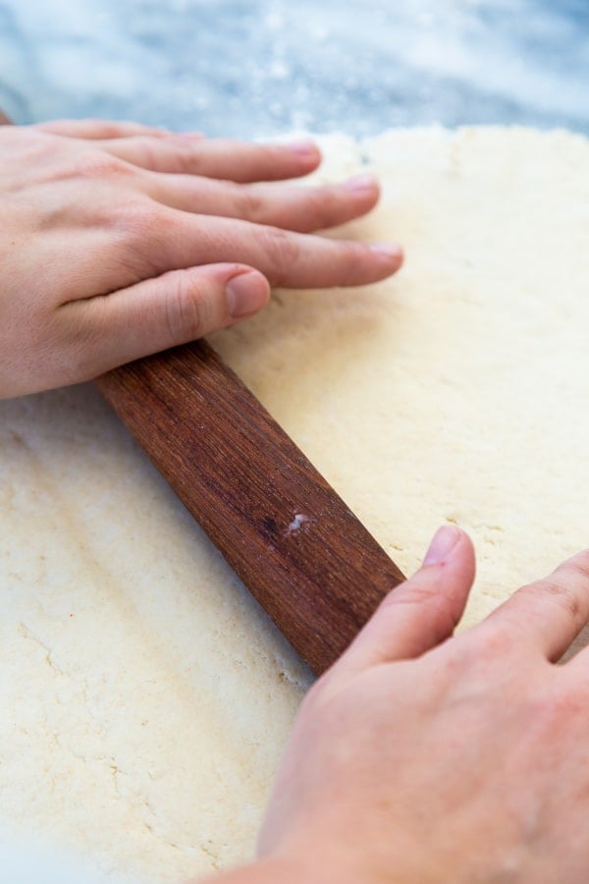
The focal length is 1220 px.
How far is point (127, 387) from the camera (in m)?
0.403
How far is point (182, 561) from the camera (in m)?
0.389
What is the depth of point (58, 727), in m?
0.356
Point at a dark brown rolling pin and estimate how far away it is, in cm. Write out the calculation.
Location: (255, 497)
Endpoints: (143, 359), (358, 627)
Apparent size = √((358 - 143)² + (627 - 359)²) = 344 px
Actual size ≈ 10.5 cm
Distance = focal length · actual size / apparent size = 1220 · 10.5 / 344 = 37.2 cm
